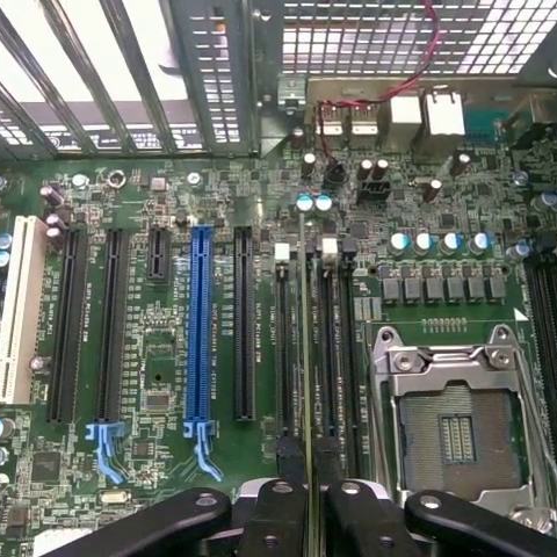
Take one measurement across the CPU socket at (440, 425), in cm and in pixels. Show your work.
Physical size ≈ 7.6 cm
Edges: (372, 426), (540, 425)
Size in pixels = √((540 - 372)² + (426 - 425)²) = 168 px
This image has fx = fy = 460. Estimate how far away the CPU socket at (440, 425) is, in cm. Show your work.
Distance = focal length · physical size / size in pixels = 460 · 7.6 / 168 = 20.8 cm
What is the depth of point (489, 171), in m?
0.24
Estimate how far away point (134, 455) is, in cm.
20.2
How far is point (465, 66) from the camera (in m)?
0.21
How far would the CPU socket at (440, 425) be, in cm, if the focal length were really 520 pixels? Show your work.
Distance = focal length · physical size / size in pixels = 520 · 7.6 / 168 = 23.5 cm
